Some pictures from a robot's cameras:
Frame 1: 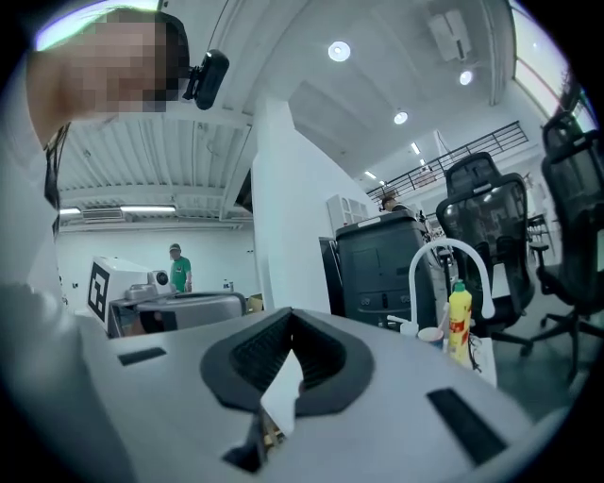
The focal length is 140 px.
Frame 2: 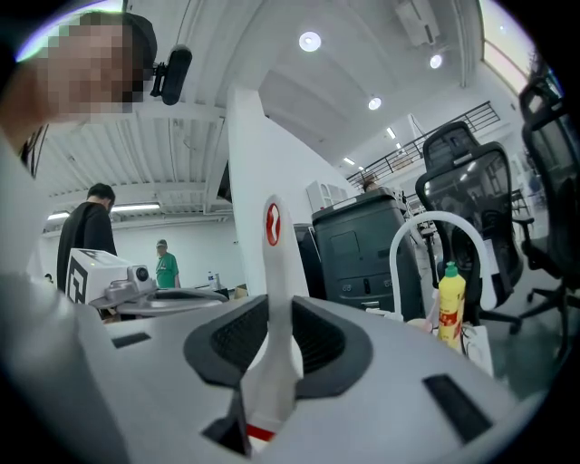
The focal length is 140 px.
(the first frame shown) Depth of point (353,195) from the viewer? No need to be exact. 2.9 meters
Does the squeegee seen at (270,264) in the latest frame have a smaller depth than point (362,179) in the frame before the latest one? Yes
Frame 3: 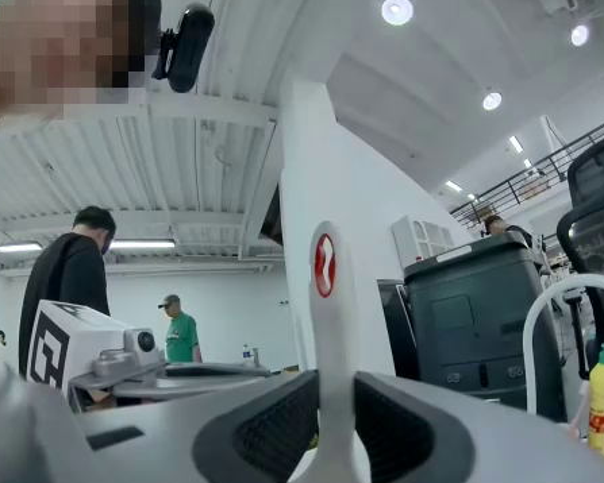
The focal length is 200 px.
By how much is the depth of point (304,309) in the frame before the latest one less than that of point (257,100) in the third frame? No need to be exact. 1.5 meters
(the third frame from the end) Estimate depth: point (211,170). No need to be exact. 2.1 meters
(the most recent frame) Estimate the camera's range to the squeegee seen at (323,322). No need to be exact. 0.1 meters
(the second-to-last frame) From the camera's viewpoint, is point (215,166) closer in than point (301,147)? Yes
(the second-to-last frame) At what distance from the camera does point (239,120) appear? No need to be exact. 0.7 meters
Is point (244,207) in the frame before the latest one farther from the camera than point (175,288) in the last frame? No
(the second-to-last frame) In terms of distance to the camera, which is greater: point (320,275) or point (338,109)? Point (338,109)
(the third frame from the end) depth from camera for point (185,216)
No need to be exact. 3.2 meters
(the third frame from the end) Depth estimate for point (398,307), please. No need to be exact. 0.6 meters
